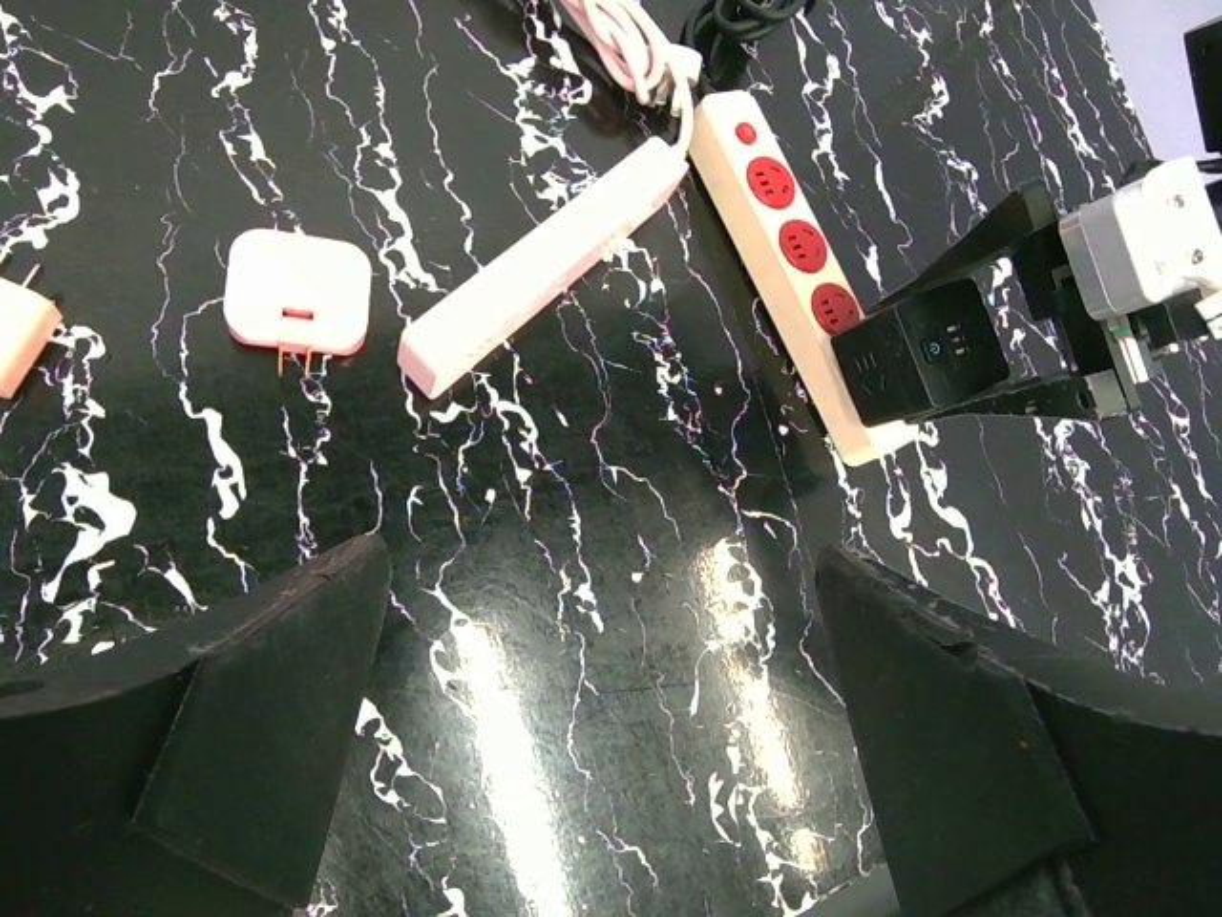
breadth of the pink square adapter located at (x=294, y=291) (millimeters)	65
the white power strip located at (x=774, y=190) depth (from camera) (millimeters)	464
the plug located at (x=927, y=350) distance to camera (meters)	0.385
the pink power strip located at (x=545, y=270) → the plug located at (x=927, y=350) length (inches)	7.9
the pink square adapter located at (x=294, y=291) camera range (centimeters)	35.6
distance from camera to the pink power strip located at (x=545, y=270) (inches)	14.9
